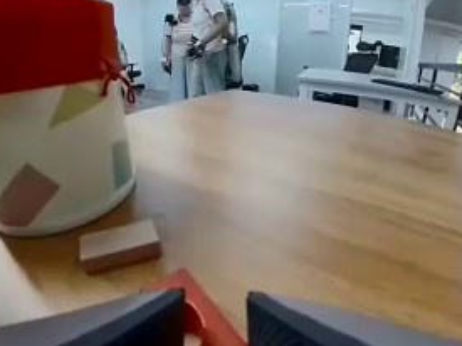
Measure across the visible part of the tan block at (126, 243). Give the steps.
True size ≈ 5.9 cm
Edge pixels: (79, 256), (158, 236)
Apparent size = sqrt((158 - 79)^2 + (256 - 236)^2) = 81 px
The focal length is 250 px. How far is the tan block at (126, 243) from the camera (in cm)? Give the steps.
Distance = focal length * true size / apparent size = 250 * 5.9 / 81 = 18.2 cm
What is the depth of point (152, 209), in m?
0.247
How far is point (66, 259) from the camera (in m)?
0.180
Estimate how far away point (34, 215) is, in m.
0.189
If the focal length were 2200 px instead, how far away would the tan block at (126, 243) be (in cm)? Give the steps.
Distance = focal length * true size / apparent size = 2200 * 5.9 / 81 = 160.2 cm
